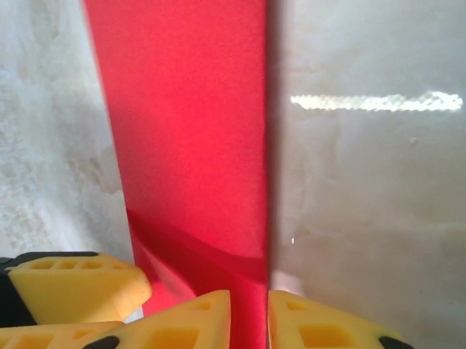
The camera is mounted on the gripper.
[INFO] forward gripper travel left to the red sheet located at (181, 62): 0.041 meters
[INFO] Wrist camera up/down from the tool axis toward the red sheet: up
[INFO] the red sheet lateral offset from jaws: left: 0.023 meters
